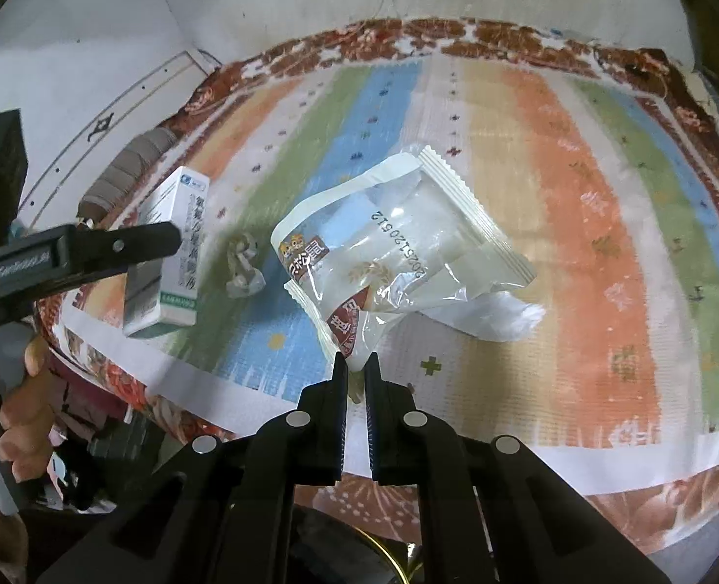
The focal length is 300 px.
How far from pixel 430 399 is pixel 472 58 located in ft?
2.694

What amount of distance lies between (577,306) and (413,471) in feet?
0.816

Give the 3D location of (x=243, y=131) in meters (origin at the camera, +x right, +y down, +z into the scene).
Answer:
(-0.268, -0.373, 0.590)

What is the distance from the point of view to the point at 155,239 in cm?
12.4

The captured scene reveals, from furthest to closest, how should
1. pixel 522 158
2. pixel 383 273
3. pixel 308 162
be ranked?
pixel 308 162 > pixel 522 158 > pixel 383 273

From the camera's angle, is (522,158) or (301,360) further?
(522,158)

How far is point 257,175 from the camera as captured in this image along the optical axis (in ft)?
1.506

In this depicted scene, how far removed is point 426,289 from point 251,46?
1408mm

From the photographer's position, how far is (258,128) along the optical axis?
575 millimetres

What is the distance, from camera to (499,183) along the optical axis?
0.324 metres

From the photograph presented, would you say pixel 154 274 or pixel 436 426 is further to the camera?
pixel 154 274

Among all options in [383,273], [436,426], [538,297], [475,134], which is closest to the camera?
[436,426]

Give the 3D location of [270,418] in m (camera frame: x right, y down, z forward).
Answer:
(-0.077, 0.110, 0.238)

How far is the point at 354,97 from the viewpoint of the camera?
1.768 ft

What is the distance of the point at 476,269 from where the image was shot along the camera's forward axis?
4.86 inches

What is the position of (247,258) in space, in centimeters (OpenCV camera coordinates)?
(-13.4, -4.0, 34.4)

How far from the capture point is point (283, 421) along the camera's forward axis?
76 millimetres

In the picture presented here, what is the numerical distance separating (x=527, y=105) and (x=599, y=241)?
1.111 ft

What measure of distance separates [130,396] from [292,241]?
0.364m

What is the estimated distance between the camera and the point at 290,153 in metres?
0.469

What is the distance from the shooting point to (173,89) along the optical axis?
881 mm

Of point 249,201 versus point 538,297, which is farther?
point 249,201

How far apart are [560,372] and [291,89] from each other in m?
0.862
